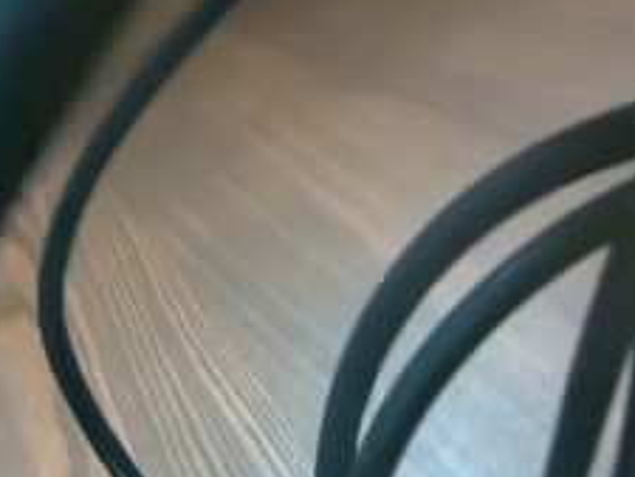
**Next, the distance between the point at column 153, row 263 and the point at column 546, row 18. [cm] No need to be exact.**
39 cm

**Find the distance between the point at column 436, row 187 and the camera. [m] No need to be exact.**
0.68 m

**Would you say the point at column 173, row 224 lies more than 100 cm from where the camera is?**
No

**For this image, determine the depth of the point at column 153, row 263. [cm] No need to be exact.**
70 cm

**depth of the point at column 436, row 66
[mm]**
804 mm

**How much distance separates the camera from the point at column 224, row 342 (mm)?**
611 mm

